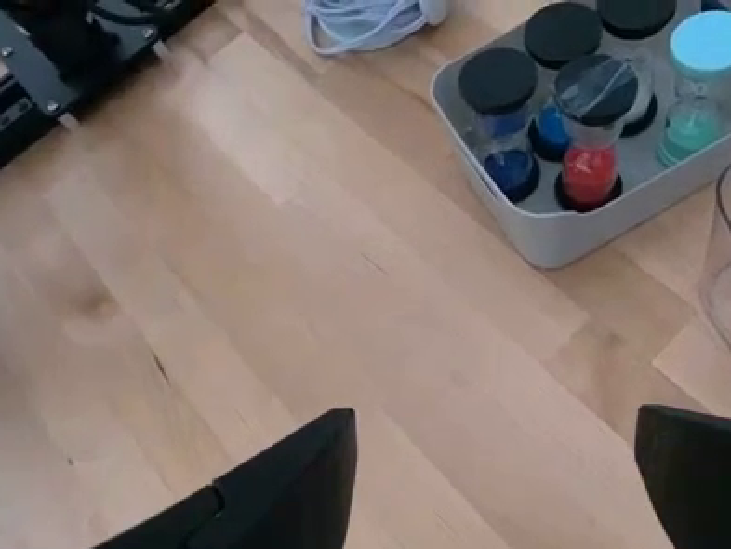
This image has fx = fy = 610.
Question: Which half of the photo should I crop off to remove the dark cap at pixel <497, 75>, left or right?
Answer: right

Question: Scanning the photo from its left edge to its right, does the centre come after or before the dark cap at pixel <497, 75>?
Answer: before

